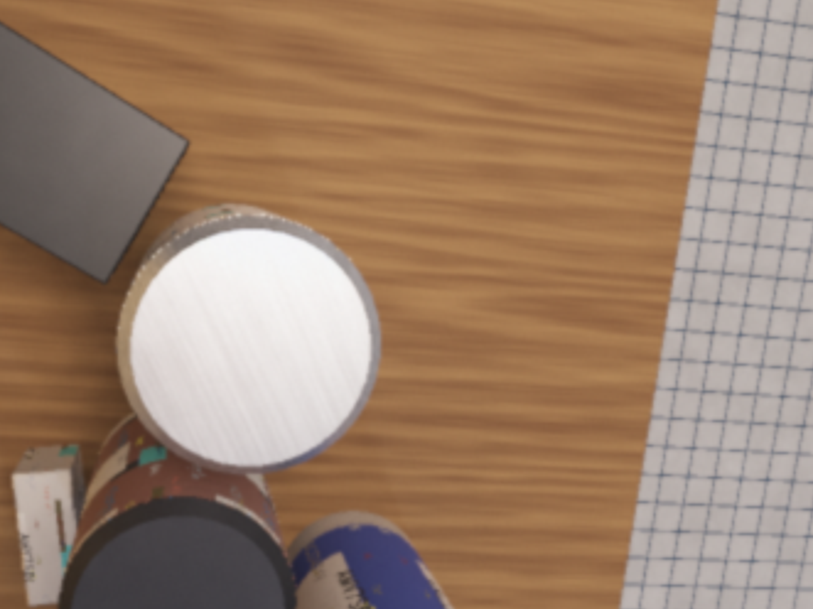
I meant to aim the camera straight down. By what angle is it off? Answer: 16 deg
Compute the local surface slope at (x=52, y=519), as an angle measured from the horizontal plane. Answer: 0 deg
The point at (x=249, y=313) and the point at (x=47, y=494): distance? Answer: 12.6 cm
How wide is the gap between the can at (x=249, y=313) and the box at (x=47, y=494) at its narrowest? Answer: 4.5 cm
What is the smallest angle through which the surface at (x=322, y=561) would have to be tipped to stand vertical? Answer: 0 deg
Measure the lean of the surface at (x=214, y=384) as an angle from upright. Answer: 90 deg
